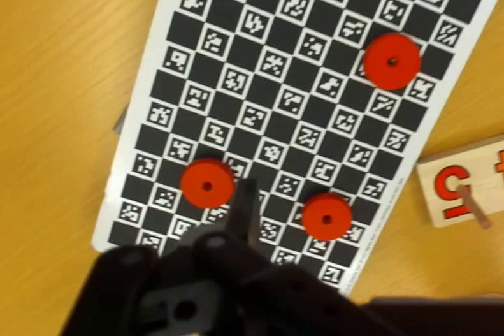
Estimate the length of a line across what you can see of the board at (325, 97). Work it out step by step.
Real size ≈ 20.1 cm
Endpoints: (145, 45), (432, 128)
Size in pixels = sqrt((432 - 145)^2 + (128 - 45)^2) = 299 px
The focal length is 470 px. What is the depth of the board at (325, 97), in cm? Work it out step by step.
Distance = focal length * real size / size in pixels = 470 * 20.1 / 299 = 31.6 cm
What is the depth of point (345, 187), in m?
0.34
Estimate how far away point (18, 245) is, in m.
0.38
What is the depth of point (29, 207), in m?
0.36
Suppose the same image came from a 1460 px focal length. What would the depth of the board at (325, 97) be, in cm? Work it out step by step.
Distance = focal length * real size / size in pixels = 1460 * 20.1 / 299 = 98.1 cm
